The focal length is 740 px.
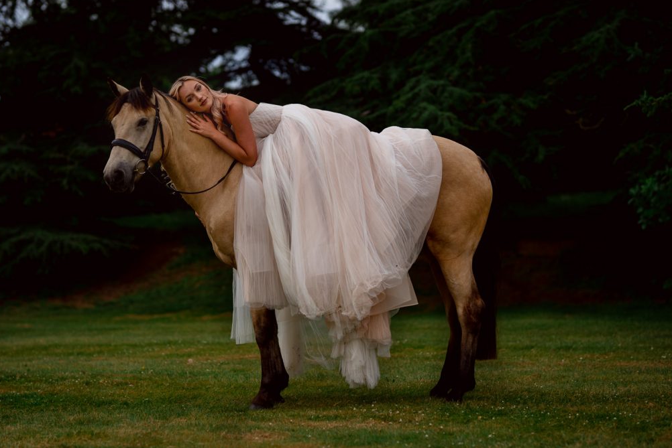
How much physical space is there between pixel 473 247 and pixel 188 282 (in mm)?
17213

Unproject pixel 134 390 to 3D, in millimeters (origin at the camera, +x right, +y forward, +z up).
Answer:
(-2175, 7940, -1795)

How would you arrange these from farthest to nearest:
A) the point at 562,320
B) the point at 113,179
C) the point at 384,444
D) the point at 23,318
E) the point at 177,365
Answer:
the point at 23,318 → the point at 562,320 → the point at 177,365 → the point at 113,179 → the point at 384,444

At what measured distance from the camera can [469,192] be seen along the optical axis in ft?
23.1

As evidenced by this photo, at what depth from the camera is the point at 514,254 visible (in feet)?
71.8

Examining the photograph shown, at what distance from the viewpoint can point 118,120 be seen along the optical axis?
639 centimetres

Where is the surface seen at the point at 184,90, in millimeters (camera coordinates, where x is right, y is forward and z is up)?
(-1437, 6957, 1262)

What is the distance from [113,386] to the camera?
26.9ft

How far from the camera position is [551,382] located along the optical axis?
25.7 feet

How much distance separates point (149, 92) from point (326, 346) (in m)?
2.82

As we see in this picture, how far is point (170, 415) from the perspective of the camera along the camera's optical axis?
6402 millimetres

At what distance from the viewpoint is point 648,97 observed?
10.1 m

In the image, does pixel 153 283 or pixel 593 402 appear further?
pixel 153 283

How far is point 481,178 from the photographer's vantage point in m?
7.11

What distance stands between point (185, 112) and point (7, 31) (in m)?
19.4

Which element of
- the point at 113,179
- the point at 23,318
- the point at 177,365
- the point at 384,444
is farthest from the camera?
the point at 23,318

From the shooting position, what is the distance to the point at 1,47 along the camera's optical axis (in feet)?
74.7

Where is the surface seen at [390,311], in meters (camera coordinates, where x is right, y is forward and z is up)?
(0.51, 6.88, -0.82)

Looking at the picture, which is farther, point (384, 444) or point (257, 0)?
point (257, 0)

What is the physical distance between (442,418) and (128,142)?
3.53 meters

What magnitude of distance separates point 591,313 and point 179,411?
12540 millimetres

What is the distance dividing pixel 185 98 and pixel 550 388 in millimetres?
4627

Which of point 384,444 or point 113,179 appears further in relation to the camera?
point 113,179
